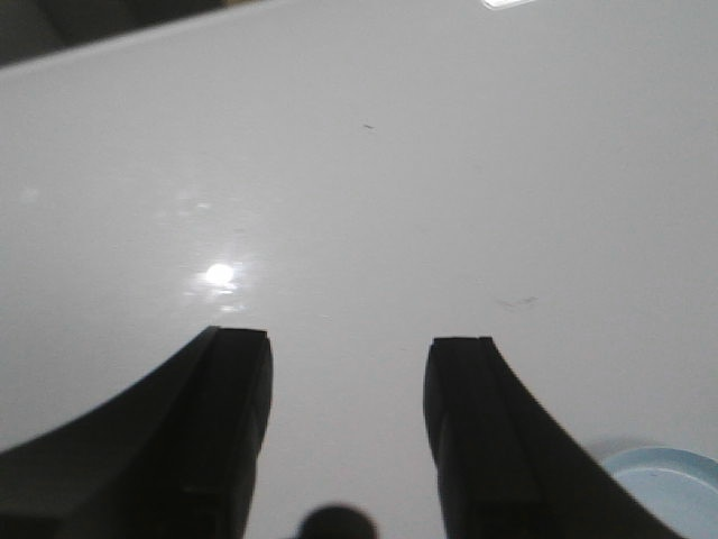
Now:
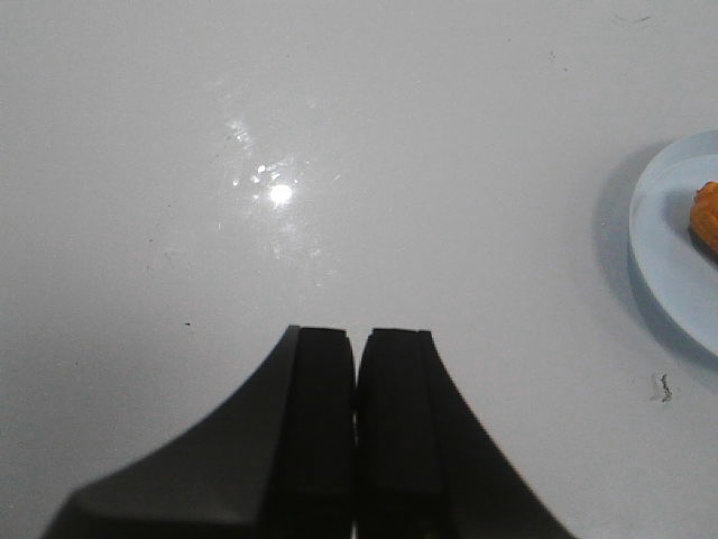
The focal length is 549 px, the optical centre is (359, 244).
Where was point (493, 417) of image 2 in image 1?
out of view
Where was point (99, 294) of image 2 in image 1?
out of view
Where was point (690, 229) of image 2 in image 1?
out of view
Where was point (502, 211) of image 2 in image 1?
out of view
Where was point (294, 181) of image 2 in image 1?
out of view
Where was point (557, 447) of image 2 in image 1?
out of view
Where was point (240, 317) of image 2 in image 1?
out of view
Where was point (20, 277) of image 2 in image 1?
out of view
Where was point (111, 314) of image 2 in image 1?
out of view
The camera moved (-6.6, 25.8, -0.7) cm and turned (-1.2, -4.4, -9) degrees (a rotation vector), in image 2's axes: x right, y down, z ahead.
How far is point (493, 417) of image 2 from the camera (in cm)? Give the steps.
Match in image 1: out of view, so can't triangulate
Depth by eye ≈ 35.1 cm
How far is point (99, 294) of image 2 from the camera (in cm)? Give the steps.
Match in image 1: out of view, so can't triangulate
Depth by eye ≈ 38.4 cm
